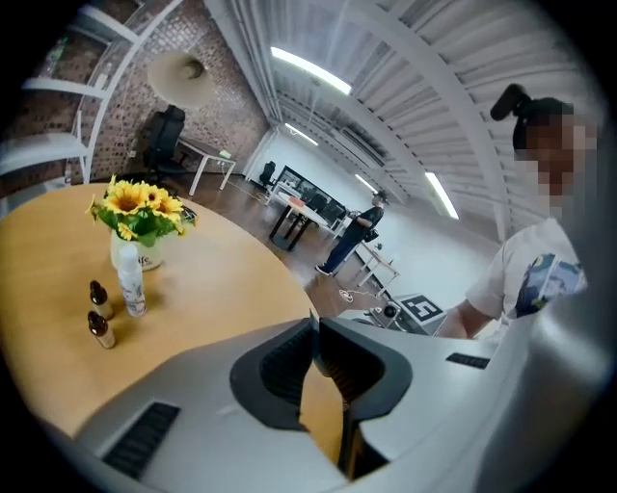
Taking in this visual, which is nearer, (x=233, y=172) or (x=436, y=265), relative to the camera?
(x=436, y=265)

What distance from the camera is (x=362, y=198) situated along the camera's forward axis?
5.233 metres

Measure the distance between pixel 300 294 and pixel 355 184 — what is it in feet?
17.564

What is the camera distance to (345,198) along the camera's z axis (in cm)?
522.0

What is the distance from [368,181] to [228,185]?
15.431 ft

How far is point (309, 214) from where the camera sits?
7.594 ft

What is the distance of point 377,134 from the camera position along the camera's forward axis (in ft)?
7.493

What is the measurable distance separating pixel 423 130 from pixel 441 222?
273.7 cm

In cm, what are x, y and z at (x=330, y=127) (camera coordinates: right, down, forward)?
(46.7, -292.0, 315.0)

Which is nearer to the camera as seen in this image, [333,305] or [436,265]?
[333,305]

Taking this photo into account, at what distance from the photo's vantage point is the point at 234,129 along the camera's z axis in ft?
9.645

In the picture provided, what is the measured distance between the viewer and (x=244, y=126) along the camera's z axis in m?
3.219

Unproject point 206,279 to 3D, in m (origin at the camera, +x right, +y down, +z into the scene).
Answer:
(-0.272, 0.100, 0.323)

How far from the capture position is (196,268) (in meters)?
0.326

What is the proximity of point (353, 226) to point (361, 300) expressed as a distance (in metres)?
1.431

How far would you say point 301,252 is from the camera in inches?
112.66

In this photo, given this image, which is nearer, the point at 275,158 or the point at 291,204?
the point at 291,204
